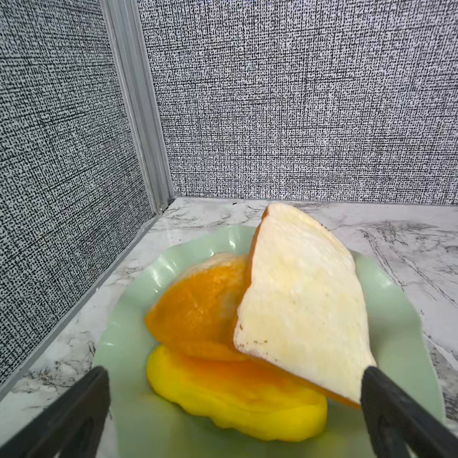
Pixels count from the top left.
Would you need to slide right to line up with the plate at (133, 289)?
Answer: No.
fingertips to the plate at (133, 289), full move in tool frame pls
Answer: 8.2 centimetres left, 5.3 centimetres down, 11.5 centimetres forward.
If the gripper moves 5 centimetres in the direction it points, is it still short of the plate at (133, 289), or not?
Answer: Yes.
